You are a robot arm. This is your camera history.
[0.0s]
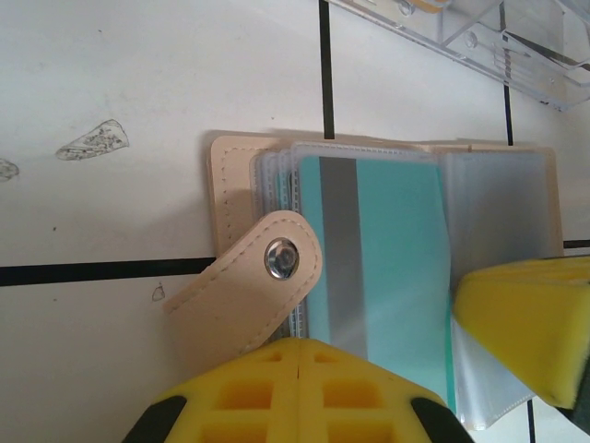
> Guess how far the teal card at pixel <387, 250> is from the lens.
110 millimeters
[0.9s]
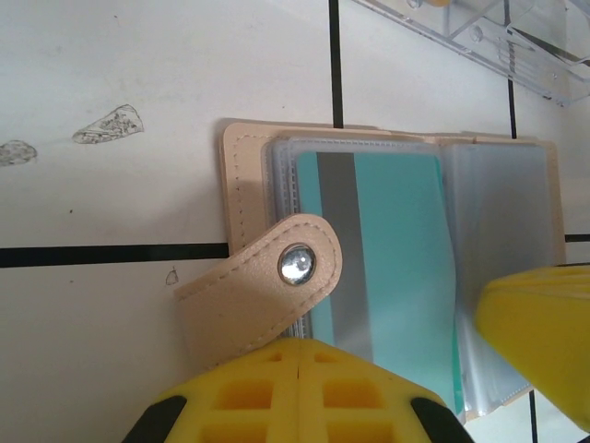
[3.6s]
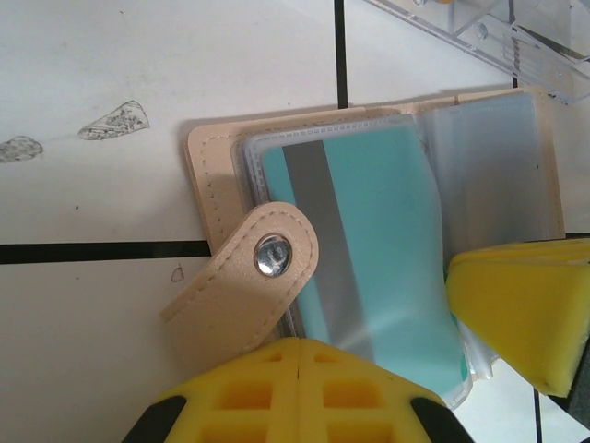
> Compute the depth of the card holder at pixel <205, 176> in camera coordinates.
92 millimeters
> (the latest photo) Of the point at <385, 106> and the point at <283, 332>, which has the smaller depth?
the point at <283, 332>
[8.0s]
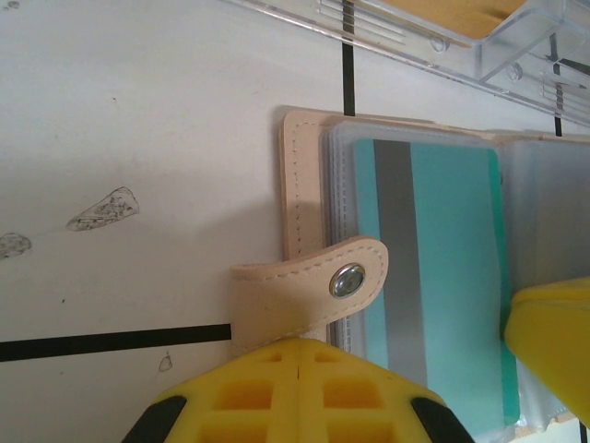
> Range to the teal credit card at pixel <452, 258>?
106 millimeters
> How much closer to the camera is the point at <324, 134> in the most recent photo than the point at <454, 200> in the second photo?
24 millimeters
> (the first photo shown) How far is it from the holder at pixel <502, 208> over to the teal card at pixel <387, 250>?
67 millimeters
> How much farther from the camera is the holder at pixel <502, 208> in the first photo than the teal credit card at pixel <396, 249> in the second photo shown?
34 millimeters
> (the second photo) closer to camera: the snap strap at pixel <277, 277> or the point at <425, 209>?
the snap strap at pixel <277, 277>
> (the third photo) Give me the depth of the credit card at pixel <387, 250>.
106 millimeters
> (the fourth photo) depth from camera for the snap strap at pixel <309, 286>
82 millimeters
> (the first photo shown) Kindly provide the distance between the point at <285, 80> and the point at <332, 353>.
77 millimeters
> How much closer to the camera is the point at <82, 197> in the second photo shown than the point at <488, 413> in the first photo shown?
53 millimeters
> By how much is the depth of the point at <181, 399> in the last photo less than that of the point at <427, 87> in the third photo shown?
73 millimeters
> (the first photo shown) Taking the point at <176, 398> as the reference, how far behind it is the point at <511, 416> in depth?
86 millimeters
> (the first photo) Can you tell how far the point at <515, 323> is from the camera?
101 millimeters
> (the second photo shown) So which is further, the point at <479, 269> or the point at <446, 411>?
the point at <479, 269>
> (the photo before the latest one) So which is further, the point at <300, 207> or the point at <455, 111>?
the point at <455, 111>
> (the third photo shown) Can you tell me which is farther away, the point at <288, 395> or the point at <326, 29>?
the point at <326, 29>
